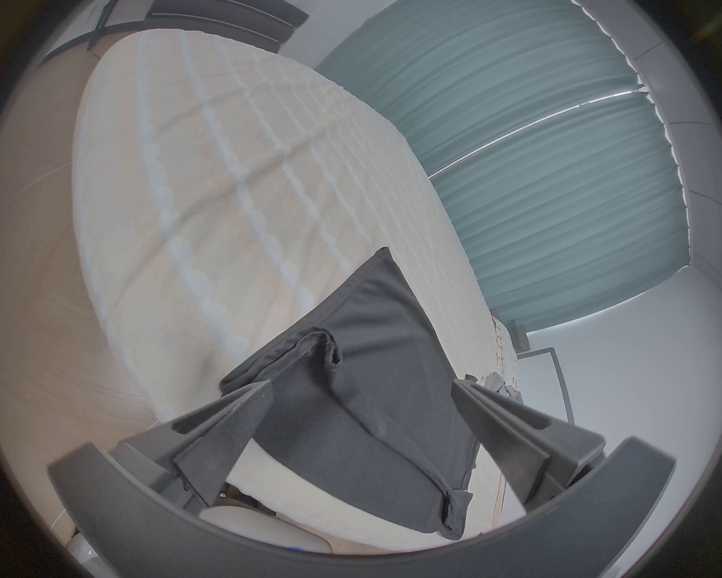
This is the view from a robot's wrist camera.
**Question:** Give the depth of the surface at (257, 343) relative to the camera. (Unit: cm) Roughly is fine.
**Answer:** 14 cm

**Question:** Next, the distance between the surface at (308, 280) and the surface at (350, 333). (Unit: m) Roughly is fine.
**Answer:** 0.07 m

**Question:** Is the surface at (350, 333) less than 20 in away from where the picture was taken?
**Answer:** Yes

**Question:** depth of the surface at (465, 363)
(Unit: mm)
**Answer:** 500 mm

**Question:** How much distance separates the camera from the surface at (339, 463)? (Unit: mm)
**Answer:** 145 mm

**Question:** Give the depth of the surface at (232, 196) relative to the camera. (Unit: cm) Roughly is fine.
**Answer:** 15 cm

